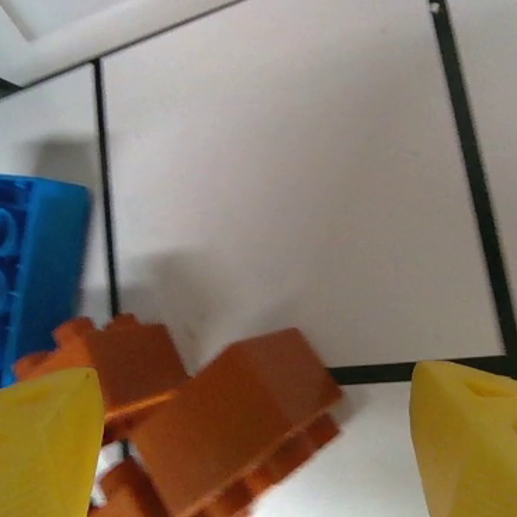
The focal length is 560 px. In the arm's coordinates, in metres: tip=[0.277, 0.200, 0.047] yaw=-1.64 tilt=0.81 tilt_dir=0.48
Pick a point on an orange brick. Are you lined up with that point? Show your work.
Orange brick: pixel (242, 410)
Spot straight below the gripper: (275, 389)
Offset right in the image ≈ -0.006 m
Offset up in the image ≈ -0.003 m
Image right, in the arm's axes = (cos(yaw), sin(yaw)) = (cos(-1.64), sin(-1.64)) = (-0.069, -0.998)
Image up, in the arm's axes = (-sin(yaw), cos(yaw)) = (0.998, -0.069)
Move = offset right × image right + offset up × image up = -0.006 × (-0.069, -0.998) + (-0.003) × (0.998, -0.069) = (-0.003, 0.006) m
Goal = tip + move = (0.277, 0.200) + (-0.003, 0.006) = (0.274, 0.206) m
Distance to move = √((-0.003)² + 0.006²) = 0.007 m
Lined up (within 0.02 m)? 0.007 < 0.02, so yes
